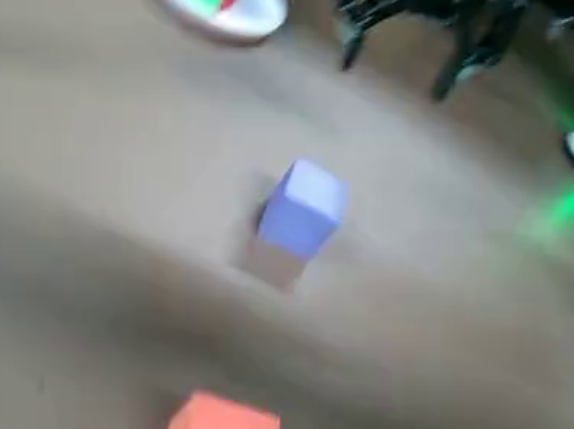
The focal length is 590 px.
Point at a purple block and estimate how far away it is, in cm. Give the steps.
Position in the image: (305, 209)
Edges: (286, 248), (325, 170)
Apparent size = √((325 - 286)² + (248 - 170)²) = 87 px
Physical size ≈ 8.3 cm
Depth = focal length × physical size / apparent size = 590 × 8.3 / 87 = 56.3 cm
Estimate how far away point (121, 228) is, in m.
0.505
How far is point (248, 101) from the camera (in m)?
0.687
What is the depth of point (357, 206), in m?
0.676
